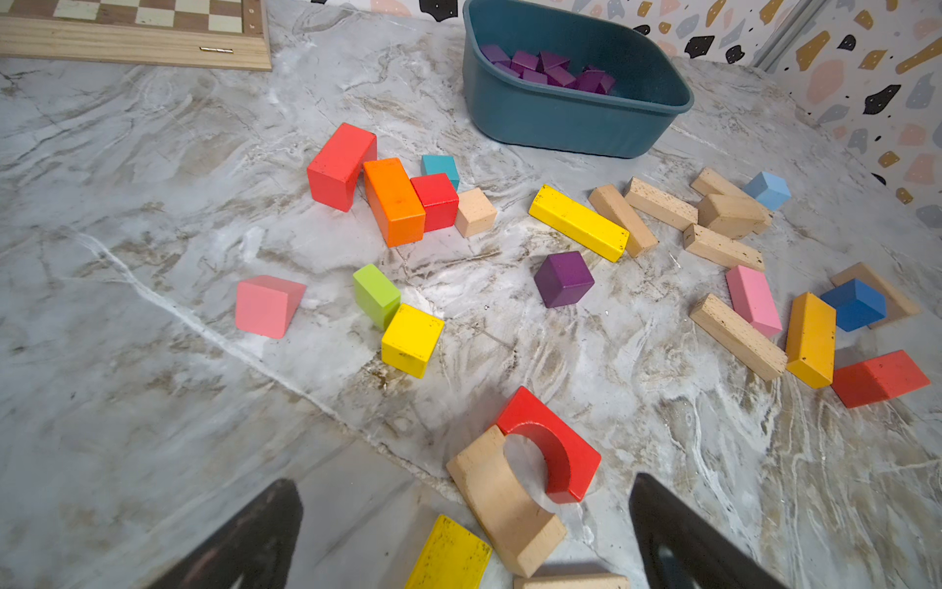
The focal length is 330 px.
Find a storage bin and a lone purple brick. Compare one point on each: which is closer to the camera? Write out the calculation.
Storage bin: pixel (561, 123), depth ≈ 33.1 cm
Lone purple brick: pixel (563, 279), depth ≈ 23.9 cm
Compare the depths: 23.9 < 33.1
Closer: lone purple brick
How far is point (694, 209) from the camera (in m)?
0.342
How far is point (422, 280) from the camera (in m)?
0.248
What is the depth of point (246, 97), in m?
0.300
